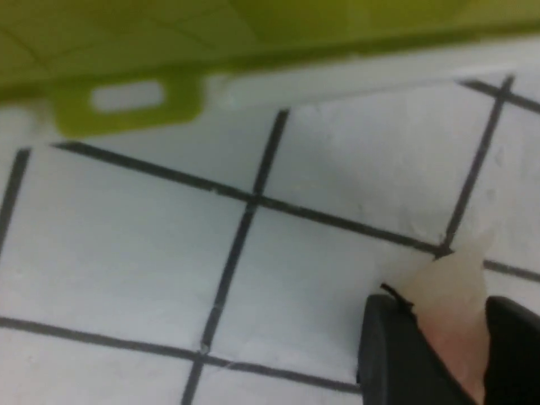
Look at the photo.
Guess how far the spot at column 121, row 27 is from the lens.
98 mm
what depth is the spot at column 360, row 235 at
123 mm
how far away is the spot at column 163, row 177 from the camera in this shot
110 mm
Find the depth of the spot at column 157, row 181.
110 mm
Is the spot at column 419, row 67 more than 51 mm from where the picture was taken? Yes or no?
yes
Camera-to-spot at column 539, row 21 range?
122 mm
From this vantage point, how far off is the spot at column 405, row 143?
122 mm
